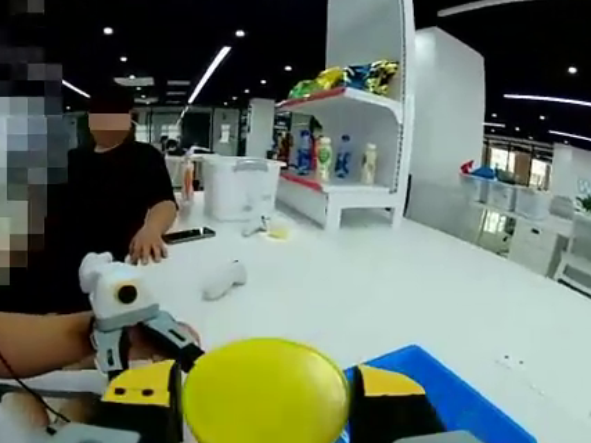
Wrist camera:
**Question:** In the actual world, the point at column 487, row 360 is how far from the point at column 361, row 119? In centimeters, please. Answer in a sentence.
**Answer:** The actual distance between the point at column 487, row 360 and the point at column 361, row 119 is close to 114.0 cm.

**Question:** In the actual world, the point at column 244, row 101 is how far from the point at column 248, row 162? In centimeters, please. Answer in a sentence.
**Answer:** The actual distance between the point at column 244, row 101 and the point at column 248, row 162 is close to 540.6 cm.

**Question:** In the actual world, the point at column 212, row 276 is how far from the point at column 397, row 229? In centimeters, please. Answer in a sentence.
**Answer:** The actual distance between the point at column 212, row 276 and the point at column 397, row 229 is close to 84.6 cm.

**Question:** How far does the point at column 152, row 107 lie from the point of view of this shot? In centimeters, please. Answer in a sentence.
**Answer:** From where the picture was taken, the point at column 152, row 107 is about 497.1 cm away.

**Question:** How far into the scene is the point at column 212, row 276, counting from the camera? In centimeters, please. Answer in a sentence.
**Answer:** The depth of the point at column 212, row 276 is 59.6 cm.

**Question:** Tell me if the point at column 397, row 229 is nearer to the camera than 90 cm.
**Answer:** no

